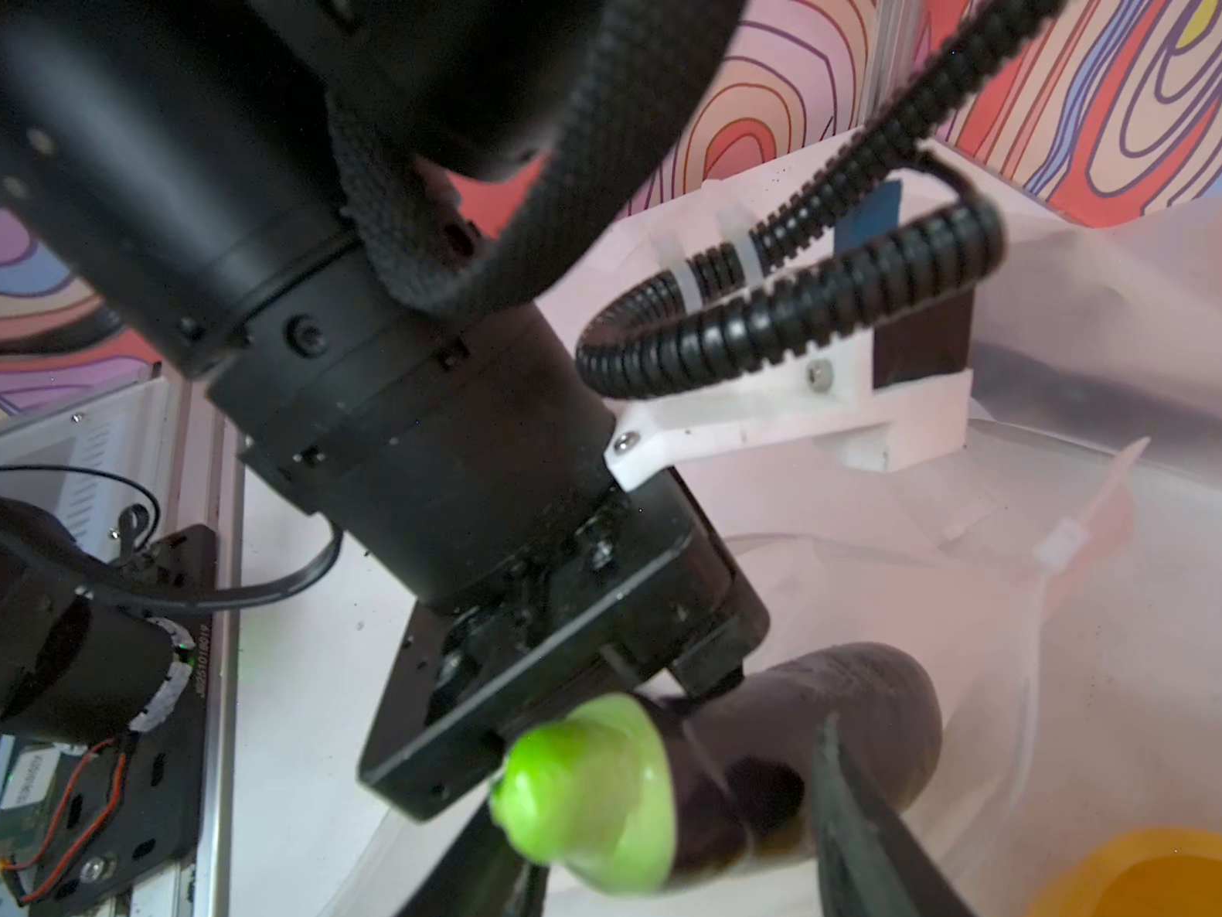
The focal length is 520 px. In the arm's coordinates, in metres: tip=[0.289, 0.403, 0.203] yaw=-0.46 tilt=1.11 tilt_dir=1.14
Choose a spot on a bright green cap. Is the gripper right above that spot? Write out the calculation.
Bright green cap: at (581, 794)
Going straight down, the gripper lands at: (715, 834)
Offset right in the image ≈ -0.010 m
Offset up in the image ≈ -0.009 m, after correcting for the viewing angle (in raw pixels, the point is above the landing spot)
Image right, in the arm's axes = (cos(yaw), sin(yaw)) = (cos(-0.46), sin(-0.46)) = (0.896, -0.444)
Image up, in the arm's axes = (-sin(yaw), cos(yaw)) = (0.444, 0.896)
Move = offset right · image right + offset up · image up = -0.010 · (0.896, -0.444) + (-0.009) · (0.444, 0.896) = (-0.013, -0.004) m
Goal = tip + move = (0.289, 0.403) + (-0.013, -0.004) = (0.276, 0.399) m
Length of the move = √((-0.013)² + (-0.004)²) = 0.014 m
Lined up (within 0.02 m)? 0.014 < 0.02, so yes
